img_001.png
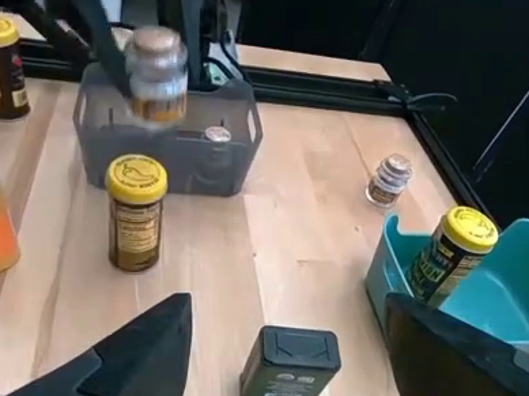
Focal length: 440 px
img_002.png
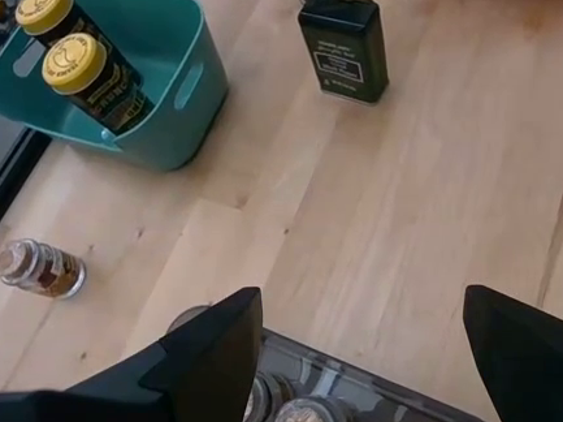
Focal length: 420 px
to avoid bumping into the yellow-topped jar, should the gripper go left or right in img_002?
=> Right
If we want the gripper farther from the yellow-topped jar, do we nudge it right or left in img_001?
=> Left
